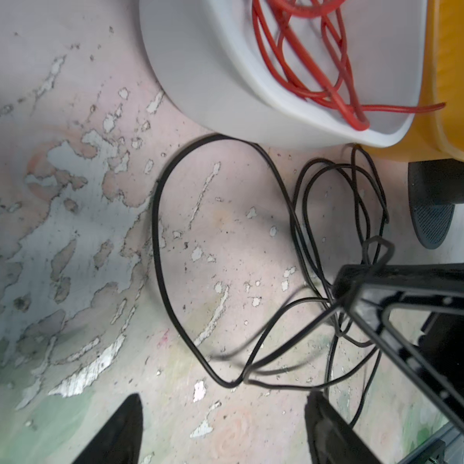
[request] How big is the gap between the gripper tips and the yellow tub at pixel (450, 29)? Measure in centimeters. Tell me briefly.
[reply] The fingertips are 40.2 centimeters from the yellow tub.
